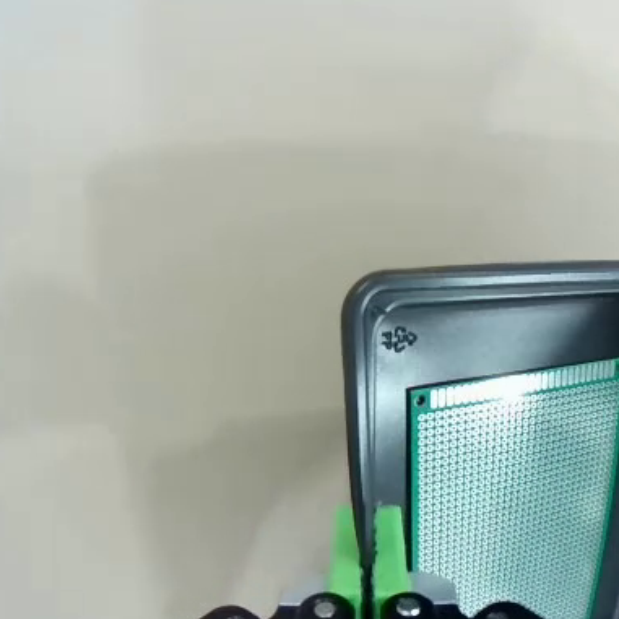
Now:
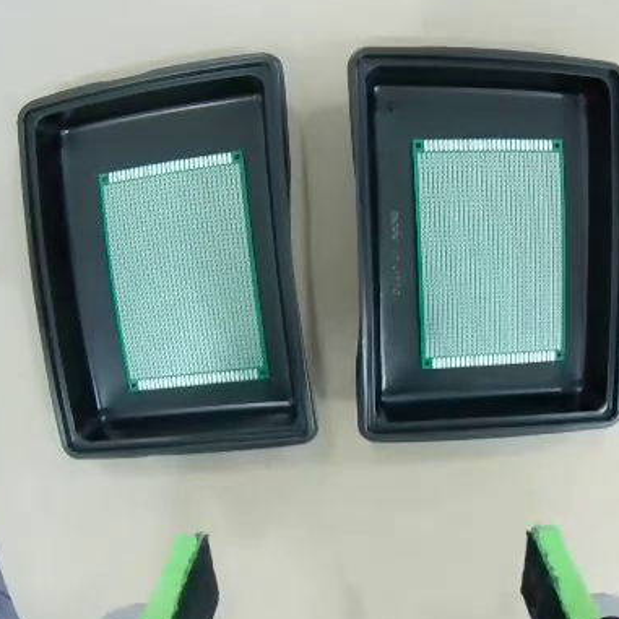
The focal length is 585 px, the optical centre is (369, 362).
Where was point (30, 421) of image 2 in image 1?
out of view
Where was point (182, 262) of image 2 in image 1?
out of view
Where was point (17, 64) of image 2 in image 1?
out of view
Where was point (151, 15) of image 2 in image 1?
out of view
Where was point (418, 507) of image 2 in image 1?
out of view
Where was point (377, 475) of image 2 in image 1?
out of view
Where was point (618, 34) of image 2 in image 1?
out of view
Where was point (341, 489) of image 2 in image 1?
out of view
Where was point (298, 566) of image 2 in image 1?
out of view
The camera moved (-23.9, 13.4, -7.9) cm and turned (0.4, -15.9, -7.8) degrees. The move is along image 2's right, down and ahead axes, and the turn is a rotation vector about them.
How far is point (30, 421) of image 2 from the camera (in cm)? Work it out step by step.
In image 1: out of view, so can't triangulate
Estimated depth: about 31.1 cm
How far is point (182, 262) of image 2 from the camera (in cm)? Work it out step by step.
In image 1: out of view, so can't triangulate
Estimated depth: about 29.1 cm
